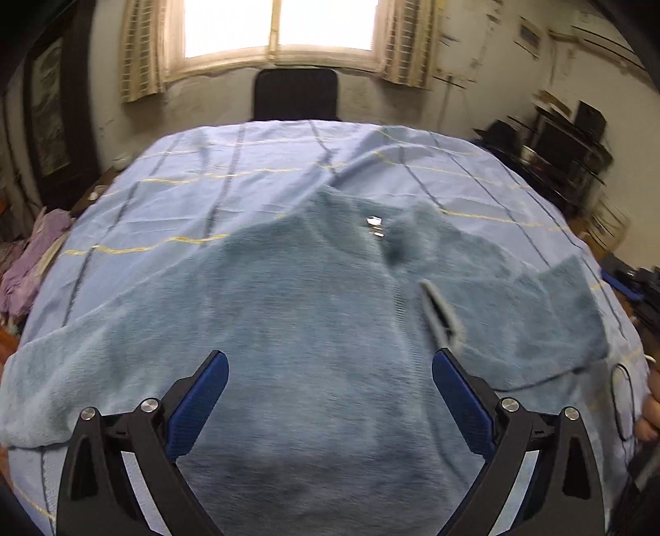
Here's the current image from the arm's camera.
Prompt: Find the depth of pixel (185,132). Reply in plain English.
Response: Depth: 0.462 meters.

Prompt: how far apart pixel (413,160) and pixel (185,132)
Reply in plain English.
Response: About 0.525 meters, straight-line.

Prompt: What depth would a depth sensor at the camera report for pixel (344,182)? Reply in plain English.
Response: It's about 0.323 meters away.

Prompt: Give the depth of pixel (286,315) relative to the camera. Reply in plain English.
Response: 0.174 meters, roughly.

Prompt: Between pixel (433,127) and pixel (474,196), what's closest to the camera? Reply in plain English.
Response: The nearer one is pixel (474,196).

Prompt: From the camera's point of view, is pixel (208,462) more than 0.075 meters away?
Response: yes

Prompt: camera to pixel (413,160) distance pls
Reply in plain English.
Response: About 0.441 meters from the camera.

